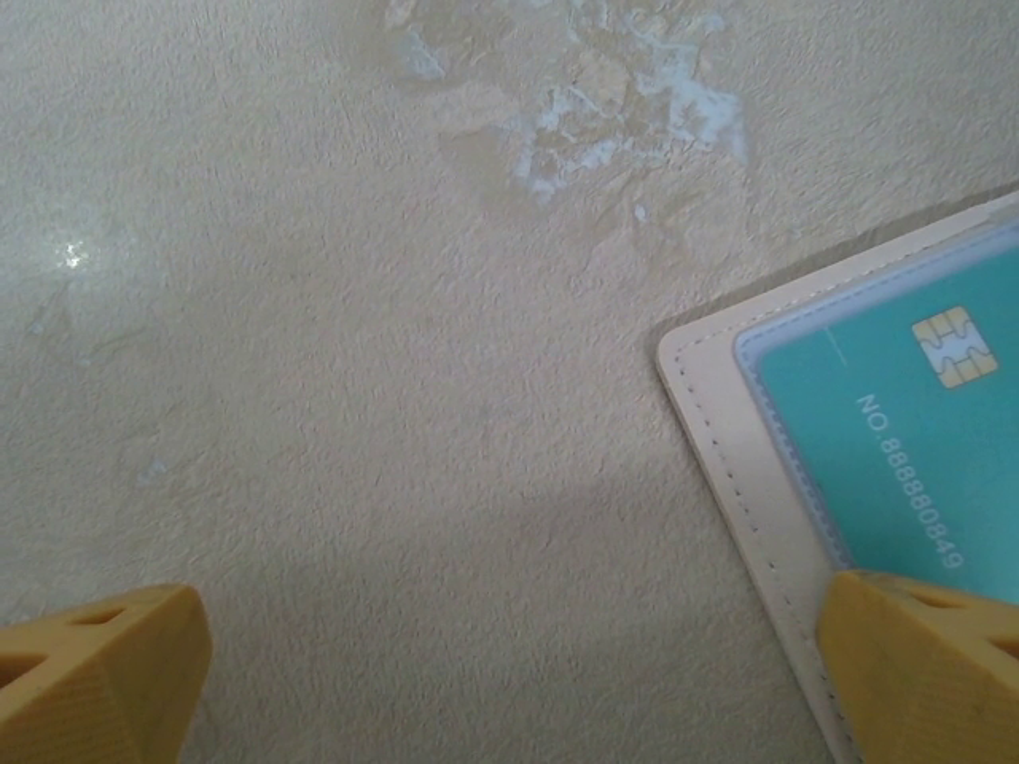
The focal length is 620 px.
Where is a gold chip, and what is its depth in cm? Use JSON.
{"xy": [952, 347], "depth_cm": 9.8}
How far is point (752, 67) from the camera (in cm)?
11.2
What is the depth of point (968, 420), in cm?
9.5
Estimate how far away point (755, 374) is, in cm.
10.2
